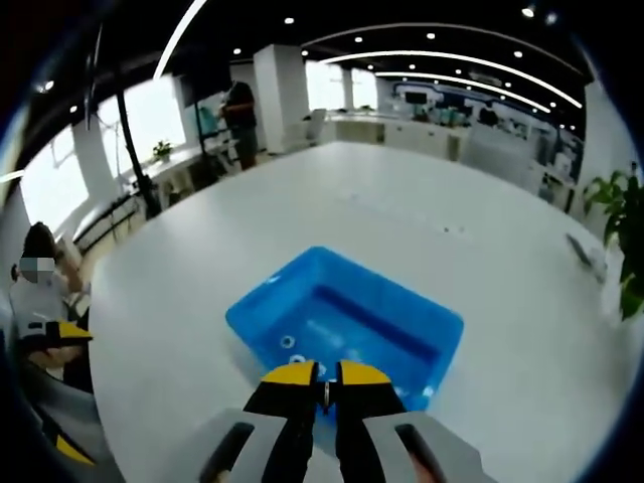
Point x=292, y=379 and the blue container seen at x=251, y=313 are 119 mm apart.
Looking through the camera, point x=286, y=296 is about 215 mm away.
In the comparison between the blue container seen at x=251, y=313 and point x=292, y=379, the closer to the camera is point x=292, y=379.
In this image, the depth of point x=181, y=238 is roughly 374 mm.
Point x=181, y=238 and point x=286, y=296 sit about 314 mm from each other.
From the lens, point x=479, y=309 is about 203 mm away.
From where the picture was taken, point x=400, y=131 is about 2039 mm away.
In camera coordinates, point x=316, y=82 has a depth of 3528 mm.
